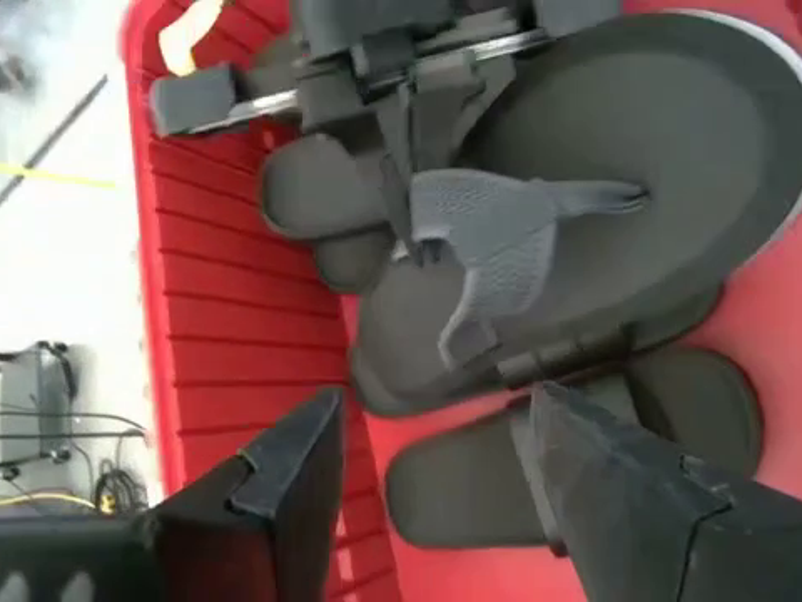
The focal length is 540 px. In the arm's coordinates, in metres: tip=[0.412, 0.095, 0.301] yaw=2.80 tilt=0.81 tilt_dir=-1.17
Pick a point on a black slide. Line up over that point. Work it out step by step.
Black slide: at (680, 392)
Where the gripper would land: (664, 416)
Error right in the picture ≈ 0.011 m
Error up in the picture ≈ 0.014 m
Picture right, in the arm's axes = (cos(yaw), sin(yaw)) = (cos(2.80), sin(2.80)) = (-0.942, 0.335)
Picture up, in the arm's axes = (-sin(yaw), cos(yaw)) = (-0.335, -0.942)
Move = error right · picture right + error up · picture up = 0.011 · (-0.942, 0.335) + 0.014 · (-0.335, -0.942) = (-0.015, -0.010) m
Target = tip + move = (0.412, 0.095) + (-0.015, -0.010) = (0.397, 0.085) m
Length of the move = √((-0.015)² + (-0.010)²) = 0.018 m
Already lined up (within 0.02 m)? 0.018 < 0.02, so yes
